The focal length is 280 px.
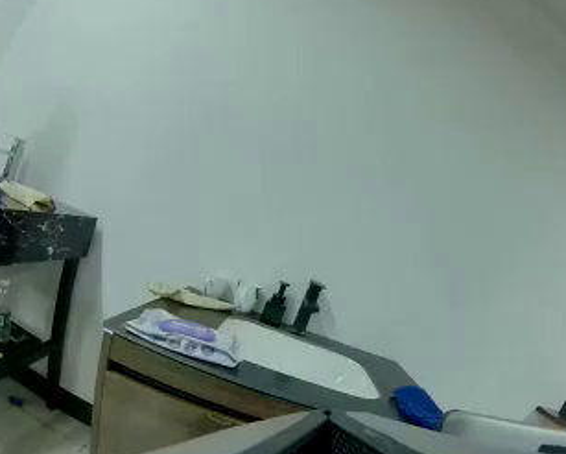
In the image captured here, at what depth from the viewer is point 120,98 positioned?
3.207 ft

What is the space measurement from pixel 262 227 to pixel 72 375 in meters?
0.992

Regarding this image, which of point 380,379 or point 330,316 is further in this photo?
point 330,316

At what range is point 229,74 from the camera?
3.189 feet

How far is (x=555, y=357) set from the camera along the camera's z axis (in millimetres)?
845

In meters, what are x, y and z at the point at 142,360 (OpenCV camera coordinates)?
(-0.264, 0.234, 0.451)

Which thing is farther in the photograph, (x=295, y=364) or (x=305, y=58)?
(x=305, y=58)

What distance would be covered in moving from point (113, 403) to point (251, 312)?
50.6cm

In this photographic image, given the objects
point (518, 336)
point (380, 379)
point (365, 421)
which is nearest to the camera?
point (365, 421)

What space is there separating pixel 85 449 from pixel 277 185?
1259mm

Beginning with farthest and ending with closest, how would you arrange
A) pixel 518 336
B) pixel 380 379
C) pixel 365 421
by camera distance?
pixel 518 336 → pixel 380 379 → pixel 365 421

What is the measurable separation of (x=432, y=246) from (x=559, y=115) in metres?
0.959

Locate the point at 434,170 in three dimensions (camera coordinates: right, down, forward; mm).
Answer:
(533, -218, 918)

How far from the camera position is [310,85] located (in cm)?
95.5

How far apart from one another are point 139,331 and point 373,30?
48.33 inches

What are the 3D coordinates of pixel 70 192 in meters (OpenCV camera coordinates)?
(-0.801, -0.154, 0.957)

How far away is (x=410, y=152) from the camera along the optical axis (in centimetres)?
92.5

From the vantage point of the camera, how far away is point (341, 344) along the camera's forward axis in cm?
87.8

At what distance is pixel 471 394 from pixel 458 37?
1504mm

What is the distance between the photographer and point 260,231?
0.924m

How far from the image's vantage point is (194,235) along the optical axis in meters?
0.931

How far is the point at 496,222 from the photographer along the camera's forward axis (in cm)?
89.8
